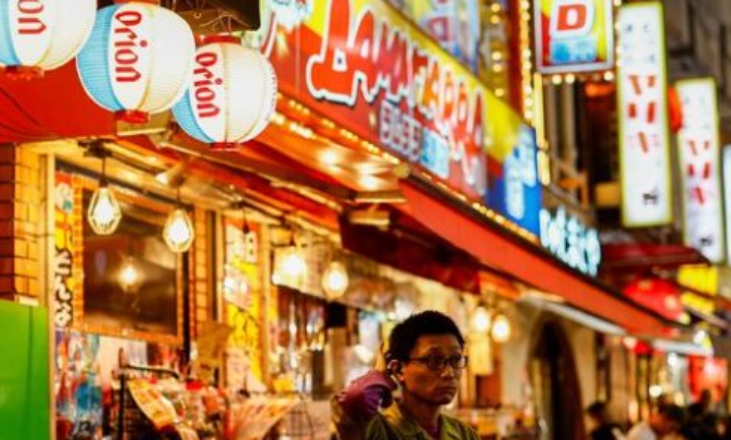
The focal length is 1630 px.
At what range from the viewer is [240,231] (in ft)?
45.9

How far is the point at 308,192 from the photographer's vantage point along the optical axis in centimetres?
1216

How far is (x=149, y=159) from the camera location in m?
11.1

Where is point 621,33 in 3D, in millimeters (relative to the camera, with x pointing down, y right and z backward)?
(-3066, 4201, -26960)

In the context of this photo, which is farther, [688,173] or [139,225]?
[688,173]

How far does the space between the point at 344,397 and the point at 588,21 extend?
15.4m

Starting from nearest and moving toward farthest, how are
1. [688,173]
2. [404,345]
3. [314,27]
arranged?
1. [404,345]
2. [314,27]
3. [688,173]

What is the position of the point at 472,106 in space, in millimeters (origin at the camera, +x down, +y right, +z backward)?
(-1278, 1202, -18352)

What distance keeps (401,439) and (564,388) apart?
2078 cm

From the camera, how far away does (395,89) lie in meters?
15.5

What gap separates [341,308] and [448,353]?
9.78 metres

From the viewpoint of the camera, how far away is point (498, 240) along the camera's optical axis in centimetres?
1509

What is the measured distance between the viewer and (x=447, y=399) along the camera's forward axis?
6605 millimetres

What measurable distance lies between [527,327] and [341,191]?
12252 millimetres

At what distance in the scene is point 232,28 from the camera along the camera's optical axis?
31.4 ft

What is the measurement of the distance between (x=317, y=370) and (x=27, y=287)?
574cm

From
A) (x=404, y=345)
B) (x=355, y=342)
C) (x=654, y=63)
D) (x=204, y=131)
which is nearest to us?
(x=404, y=345)

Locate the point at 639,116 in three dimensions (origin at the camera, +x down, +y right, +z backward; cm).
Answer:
(-169, 447, -2680)

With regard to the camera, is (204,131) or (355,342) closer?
(204,131)

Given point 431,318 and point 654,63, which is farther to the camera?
point 654,63

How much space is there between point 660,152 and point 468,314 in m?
7.45

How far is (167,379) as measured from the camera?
464 inches

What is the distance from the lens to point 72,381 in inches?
422
